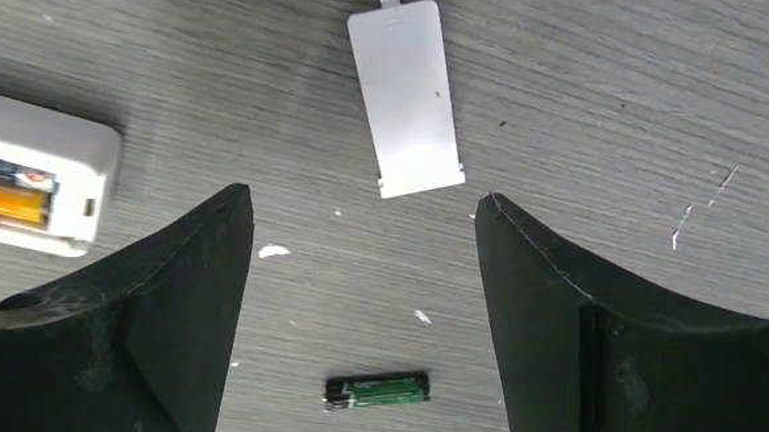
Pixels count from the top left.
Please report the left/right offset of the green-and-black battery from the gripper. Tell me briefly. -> 0.9 cm right, roughly.
